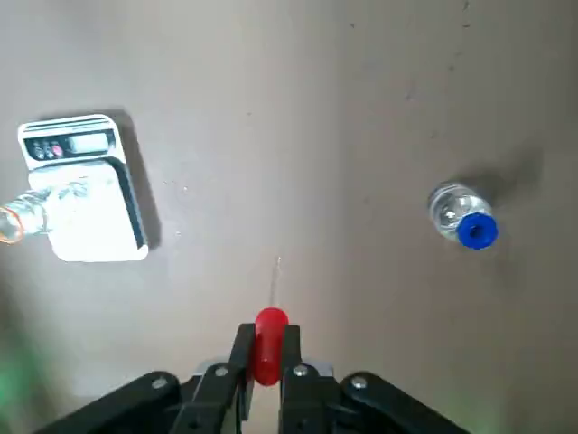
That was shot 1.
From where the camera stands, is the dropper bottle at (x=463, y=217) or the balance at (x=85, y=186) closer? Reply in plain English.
The dropper bottle is closer to the camera.
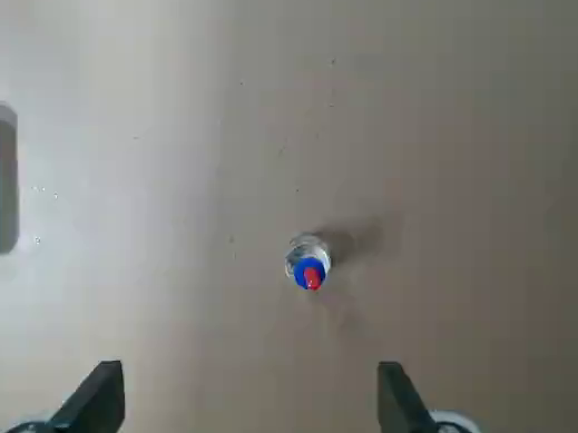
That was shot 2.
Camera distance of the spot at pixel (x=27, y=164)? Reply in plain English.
Maybe 56.5 centimeters.
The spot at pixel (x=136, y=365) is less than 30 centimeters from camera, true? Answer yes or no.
No
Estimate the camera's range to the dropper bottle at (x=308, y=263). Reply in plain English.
It's about 48.3 centimeters away.
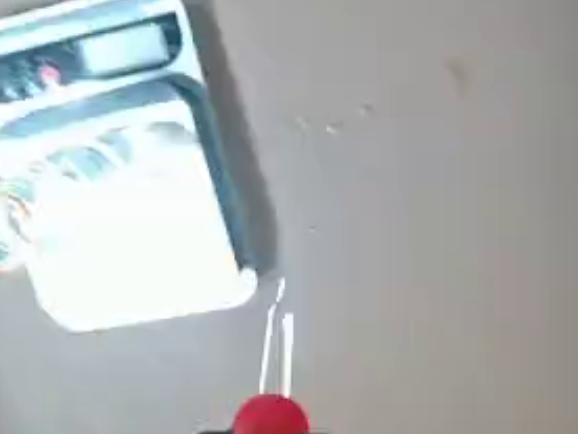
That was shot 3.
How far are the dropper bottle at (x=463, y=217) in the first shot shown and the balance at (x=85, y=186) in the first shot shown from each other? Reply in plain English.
About 46.4 centimeters apart.
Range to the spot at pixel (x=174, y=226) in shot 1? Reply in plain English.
I'd say 50.5 centimeters.
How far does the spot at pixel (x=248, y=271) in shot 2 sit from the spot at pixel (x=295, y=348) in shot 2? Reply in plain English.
approx 13.1 centimeters
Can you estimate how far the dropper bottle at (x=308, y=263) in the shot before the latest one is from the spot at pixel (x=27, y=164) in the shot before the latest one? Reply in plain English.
Approximately 40.1 centimeters.
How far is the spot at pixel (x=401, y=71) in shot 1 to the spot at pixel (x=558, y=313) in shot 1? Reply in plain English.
I'd say 38.4 centimeters.
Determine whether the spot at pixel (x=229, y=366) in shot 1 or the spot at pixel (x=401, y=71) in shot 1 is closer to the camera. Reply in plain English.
The spot at pixel (x=229, y=366) in shot 1 is nearer.
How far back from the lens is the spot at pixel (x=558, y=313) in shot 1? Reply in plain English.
Looks like 46.7 centimeters.
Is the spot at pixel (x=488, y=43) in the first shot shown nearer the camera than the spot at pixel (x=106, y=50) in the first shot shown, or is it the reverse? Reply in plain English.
The spot at pixel (x=488, y=43) in the first shot shown is in front.
